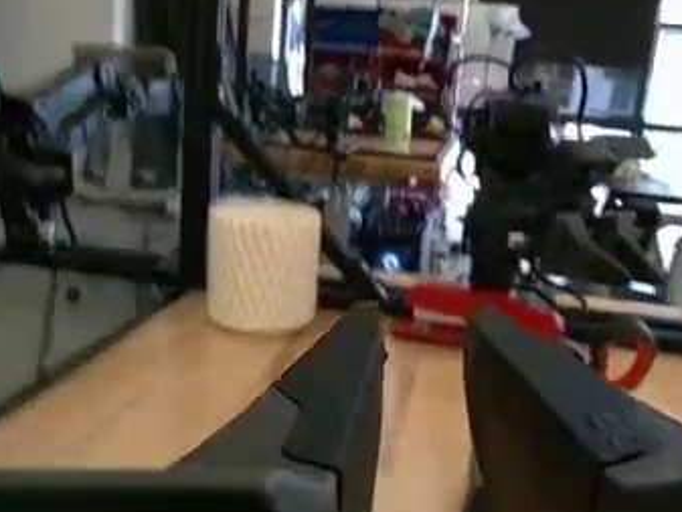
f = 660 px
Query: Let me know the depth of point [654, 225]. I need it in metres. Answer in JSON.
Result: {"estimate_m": 0.617}
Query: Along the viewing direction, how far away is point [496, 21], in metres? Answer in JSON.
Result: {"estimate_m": 4.611}
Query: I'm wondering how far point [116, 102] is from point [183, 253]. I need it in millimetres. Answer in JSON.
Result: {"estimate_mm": 269}
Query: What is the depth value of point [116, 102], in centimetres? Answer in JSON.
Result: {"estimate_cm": 92.2}
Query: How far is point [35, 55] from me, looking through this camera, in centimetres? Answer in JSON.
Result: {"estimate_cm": 348.2}
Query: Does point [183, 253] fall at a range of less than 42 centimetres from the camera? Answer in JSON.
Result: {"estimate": false}
